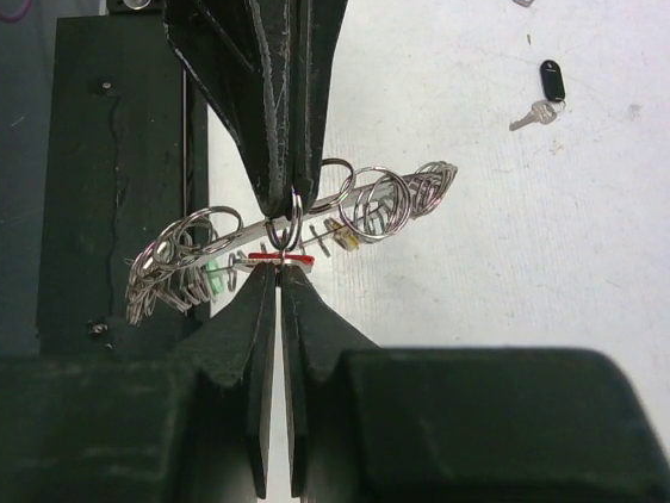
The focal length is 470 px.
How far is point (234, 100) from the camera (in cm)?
14.4
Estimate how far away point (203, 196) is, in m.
0.45
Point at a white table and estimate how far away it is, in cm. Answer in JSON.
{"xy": [575, 289], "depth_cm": 43.1}
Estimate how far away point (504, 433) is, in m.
0.03
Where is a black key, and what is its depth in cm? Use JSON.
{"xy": [551, 80], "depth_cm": 48.2}
